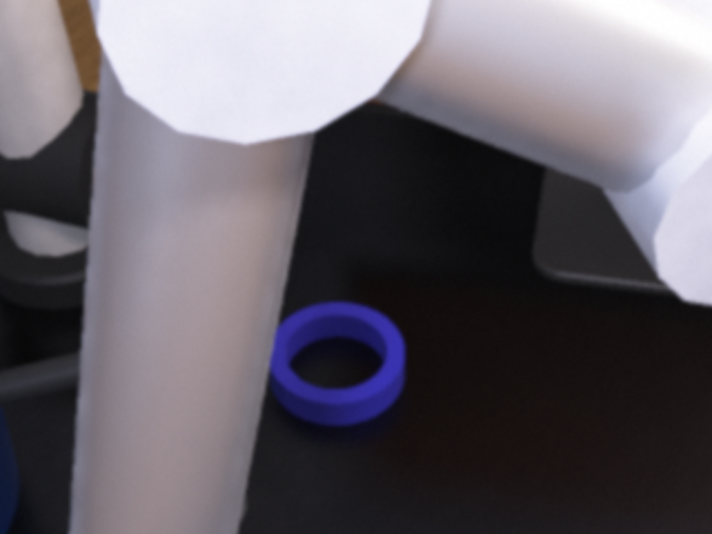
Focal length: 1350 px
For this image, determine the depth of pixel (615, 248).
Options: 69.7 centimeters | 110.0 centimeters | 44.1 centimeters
110.0 centimeters
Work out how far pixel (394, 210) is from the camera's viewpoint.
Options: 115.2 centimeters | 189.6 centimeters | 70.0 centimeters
115.2 centimeters
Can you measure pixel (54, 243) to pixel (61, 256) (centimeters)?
1.4 centimeters
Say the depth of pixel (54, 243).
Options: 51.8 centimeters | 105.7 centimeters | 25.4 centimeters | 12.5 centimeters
105.7 centimeters
